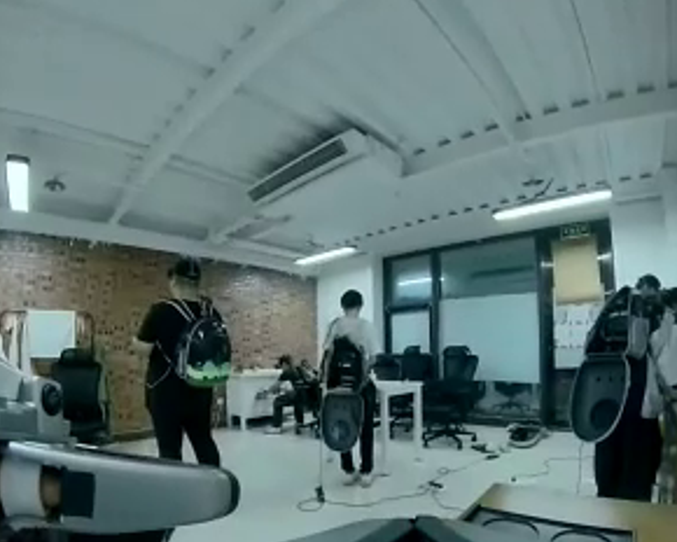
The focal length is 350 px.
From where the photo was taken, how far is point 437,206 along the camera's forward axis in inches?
169.21

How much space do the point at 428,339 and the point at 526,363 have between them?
143.4 cm

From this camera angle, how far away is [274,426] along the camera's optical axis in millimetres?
4567

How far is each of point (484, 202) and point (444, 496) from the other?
3313 mm

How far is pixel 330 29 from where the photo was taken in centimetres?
203.3

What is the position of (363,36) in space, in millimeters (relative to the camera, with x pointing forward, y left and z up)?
(2067, -94, 1440)

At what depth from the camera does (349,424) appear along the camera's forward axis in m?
2.328

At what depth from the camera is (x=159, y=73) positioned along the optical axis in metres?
2.325

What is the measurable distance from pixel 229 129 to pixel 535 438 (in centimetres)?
409.9

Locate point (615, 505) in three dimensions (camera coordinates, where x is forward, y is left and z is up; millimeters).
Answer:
(435, -514, -432)

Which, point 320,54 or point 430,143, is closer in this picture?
point 320,54

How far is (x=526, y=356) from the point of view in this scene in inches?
148.80

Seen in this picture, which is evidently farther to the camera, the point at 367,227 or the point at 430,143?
the point at 367,227

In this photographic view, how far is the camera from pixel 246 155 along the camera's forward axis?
343.3cm

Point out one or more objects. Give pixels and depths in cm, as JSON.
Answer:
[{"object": "box", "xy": [570, 529], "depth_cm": 31.2}]

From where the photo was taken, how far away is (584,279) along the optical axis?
134.93 inches

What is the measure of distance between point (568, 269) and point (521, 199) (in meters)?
1.005

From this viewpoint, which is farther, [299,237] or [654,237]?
[299,237]
